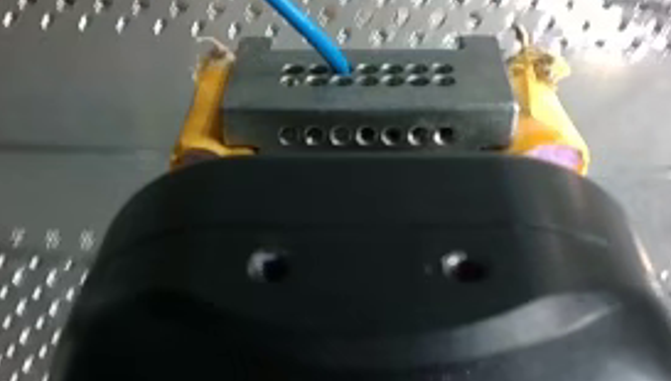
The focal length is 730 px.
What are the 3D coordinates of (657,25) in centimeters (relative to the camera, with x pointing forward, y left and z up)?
(41.1, -17.8, 9.1)

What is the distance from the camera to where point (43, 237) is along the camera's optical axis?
1.452ft

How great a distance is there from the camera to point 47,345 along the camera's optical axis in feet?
1.53

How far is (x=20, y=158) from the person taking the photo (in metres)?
0.43

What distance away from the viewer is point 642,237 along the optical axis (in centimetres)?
45.2

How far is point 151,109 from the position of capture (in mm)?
419

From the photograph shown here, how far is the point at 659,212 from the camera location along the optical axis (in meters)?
0.45

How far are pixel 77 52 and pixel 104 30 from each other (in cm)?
2.0

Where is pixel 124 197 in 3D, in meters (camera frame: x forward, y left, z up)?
(0.437, 0.125, -0.004)

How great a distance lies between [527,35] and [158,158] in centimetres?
22.0

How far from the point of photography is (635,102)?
425 mm

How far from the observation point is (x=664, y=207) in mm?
447

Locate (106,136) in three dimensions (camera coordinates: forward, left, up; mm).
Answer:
(424, 131, 31)

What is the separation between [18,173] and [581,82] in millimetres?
327

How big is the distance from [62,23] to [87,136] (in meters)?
0.06

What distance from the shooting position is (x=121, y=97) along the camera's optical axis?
416mm
